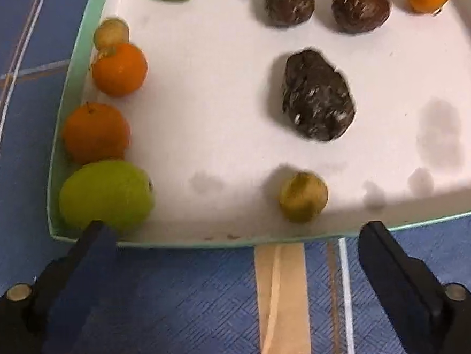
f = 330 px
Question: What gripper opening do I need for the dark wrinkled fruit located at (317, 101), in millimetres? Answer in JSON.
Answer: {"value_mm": 35}

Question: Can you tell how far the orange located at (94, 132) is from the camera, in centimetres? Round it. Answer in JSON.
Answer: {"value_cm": 17}

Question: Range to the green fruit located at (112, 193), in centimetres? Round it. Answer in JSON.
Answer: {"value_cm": 15}

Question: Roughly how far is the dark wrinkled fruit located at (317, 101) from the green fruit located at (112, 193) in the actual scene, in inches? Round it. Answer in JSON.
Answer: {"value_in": 4}

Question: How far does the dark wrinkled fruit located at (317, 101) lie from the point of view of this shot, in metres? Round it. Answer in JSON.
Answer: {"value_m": 0.15}

